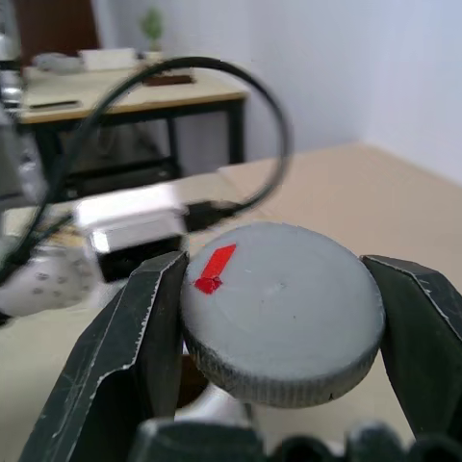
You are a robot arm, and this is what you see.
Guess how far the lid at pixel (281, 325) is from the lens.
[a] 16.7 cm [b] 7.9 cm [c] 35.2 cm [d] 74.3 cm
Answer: b
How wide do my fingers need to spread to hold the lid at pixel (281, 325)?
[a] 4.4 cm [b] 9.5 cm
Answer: a
